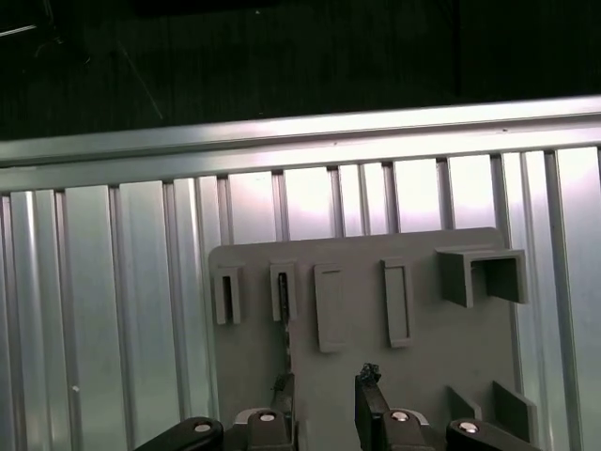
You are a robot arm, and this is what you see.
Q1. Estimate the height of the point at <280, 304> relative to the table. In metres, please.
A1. approx. 0.028 metres

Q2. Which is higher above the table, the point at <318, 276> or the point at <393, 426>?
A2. the point at <393, 426>

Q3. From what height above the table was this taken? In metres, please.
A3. approx. 0.266 metres

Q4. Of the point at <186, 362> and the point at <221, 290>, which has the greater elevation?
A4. the point at <221, 290>

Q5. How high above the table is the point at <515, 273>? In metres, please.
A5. approx. 0.043 metres

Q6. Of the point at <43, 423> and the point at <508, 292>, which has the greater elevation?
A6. the point at <508, 292>

